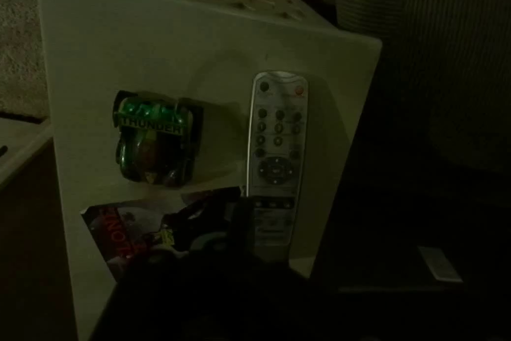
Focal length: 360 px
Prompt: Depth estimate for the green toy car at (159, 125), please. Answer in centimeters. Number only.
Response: 26.4

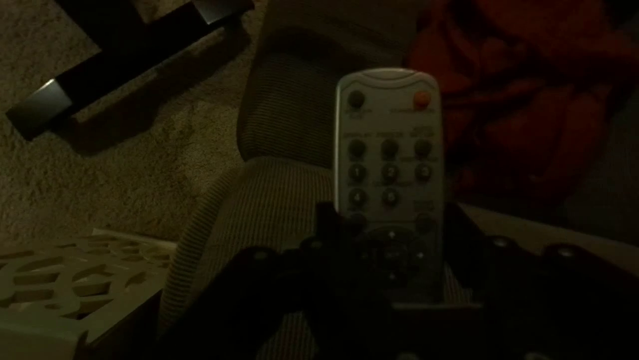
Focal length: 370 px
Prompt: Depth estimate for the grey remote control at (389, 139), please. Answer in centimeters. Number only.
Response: 15.7

